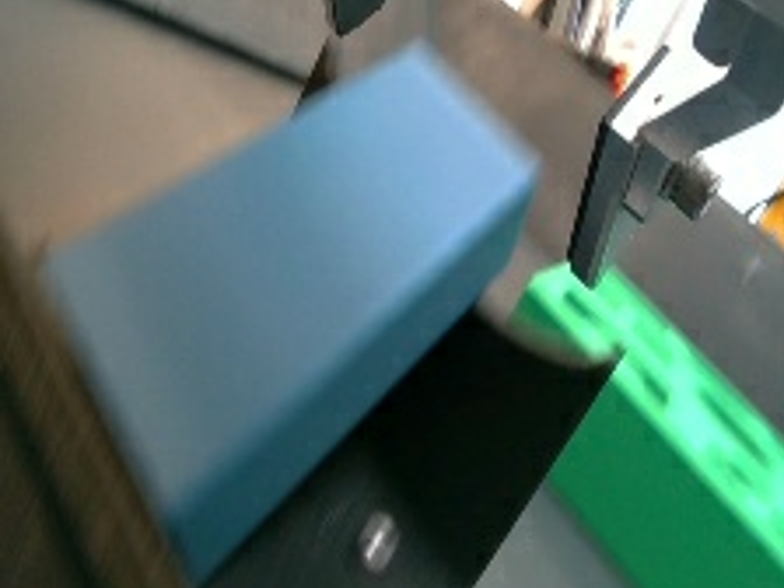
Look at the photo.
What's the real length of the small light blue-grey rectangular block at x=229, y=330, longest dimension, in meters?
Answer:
0.10 m
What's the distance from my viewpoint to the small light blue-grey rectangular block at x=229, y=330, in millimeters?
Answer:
100 mm
